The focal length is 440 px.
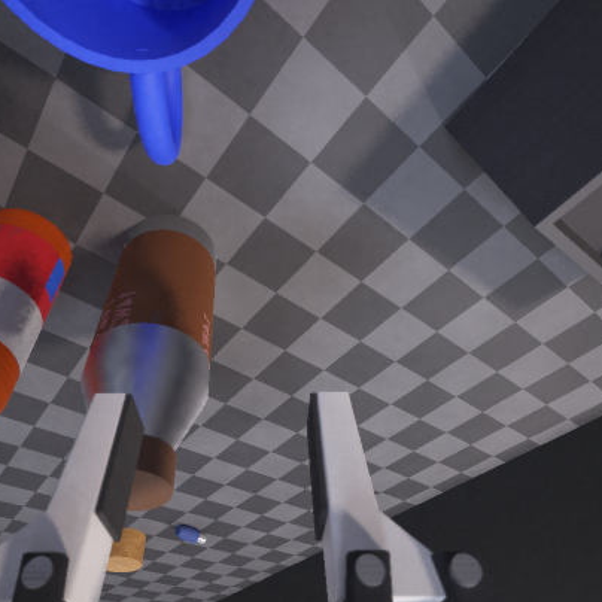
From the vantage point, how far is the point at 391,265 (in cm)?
26.5

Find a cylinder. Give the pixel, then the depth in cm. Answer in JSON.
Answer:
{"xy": [127, 552], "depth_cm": 44.3}

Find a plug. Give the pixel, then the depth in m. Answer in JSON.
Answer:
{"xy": [189, 534], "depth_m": 0.457}

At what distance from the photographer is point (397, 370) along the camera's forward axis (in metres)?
0.327

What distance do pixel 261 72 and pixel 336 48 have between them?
0.103 ft

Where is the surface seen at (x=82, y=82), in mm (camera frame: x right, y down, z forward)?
(-91, -90, 185)

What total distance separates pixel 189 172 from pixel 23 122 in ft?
0.242

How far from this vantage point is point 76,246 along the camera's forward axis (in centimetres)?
23.3

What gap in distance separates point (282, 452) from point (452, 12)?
32.5 cm

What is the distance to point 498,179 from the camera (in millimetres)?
173

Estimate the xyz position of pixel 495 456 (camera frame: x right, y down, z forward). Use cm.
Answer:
(18.1, 14.8, 42.4)

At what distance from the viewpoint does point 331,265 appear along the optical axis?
0.260 m

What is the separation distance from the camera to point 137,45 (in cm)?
12.8

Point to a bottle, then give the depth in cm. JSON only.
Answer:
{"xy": [157, 343], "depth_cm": 15.9}

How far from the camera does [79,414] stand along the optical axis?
325 mm

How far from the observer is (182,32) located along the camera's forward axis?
0.138m
